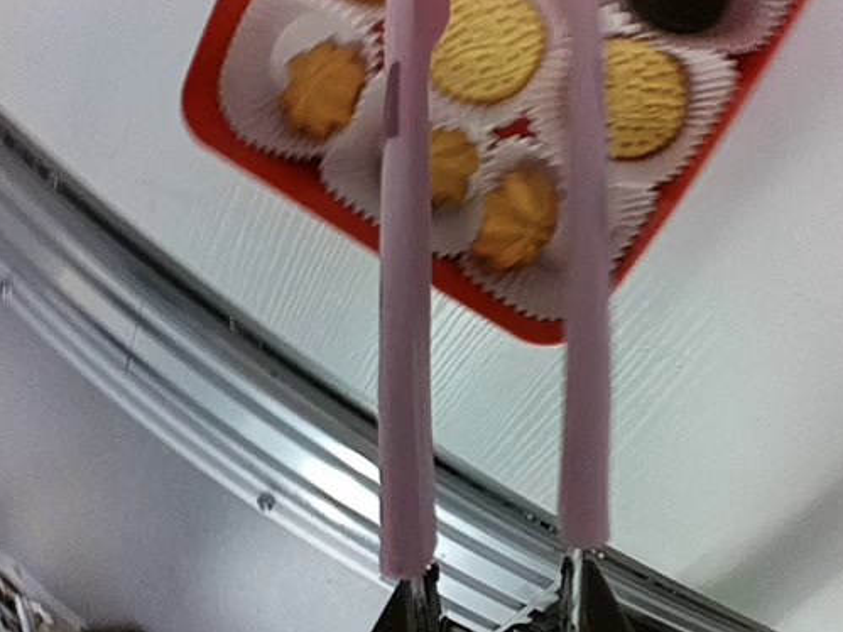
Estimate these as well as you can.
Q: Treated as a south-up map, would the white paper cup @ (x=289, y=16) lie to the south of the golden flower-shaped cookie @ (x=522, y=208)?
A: yes
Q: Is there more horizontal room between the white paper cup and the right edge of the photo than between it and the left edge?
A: yes
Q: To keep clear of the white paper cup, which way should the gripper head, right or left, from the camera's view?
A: right
